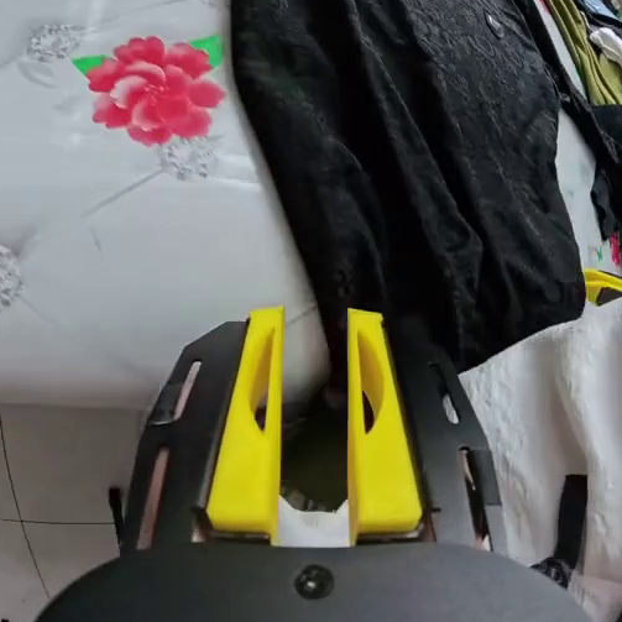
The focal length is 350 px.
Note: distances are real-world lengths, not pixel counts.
need distance the spot at (426, 487) to the spot at (438, 69)
Answer: 33.3 cm.
Report the depth value at the spot at (249, 292).
Answer: 19.2 cm.
How far away from the viewer does the spot at (369, 68) sit?
Answer: 21.2 cm.
Estimate depth: the spot at (141, 267).
Answer: 16.4 cm.
